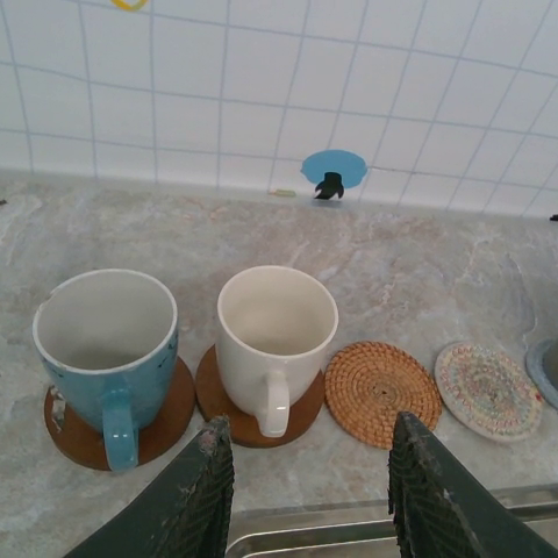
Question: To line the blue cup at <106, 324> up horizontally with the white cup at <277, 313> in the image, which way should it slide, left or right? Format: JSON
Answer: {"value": "right"}

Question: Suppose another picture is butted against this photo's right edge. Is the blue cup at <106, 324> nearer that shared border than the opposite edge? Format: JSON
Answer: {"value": "no"}

